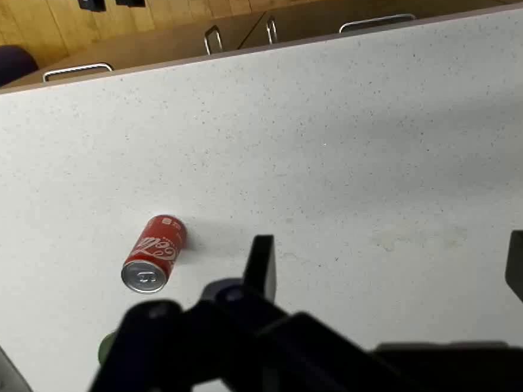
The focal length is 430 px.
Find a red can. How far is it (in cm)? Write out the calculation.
Pixel: (148, 265)
Edge pixels: (136, 290), (173, 216)
Span in pixels = √((173 − 136)² + (290 − 216)²) = 83 px
Actual span ≈ 11.0 cm
Depth = focal length × actual span ÷ span in pixels = 430 × 11.0 ÷ 83 = 57.0 cm
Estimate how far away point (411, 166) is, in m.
0.57
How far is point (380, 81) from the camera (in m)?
0.51
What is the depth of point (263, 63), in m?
0.50
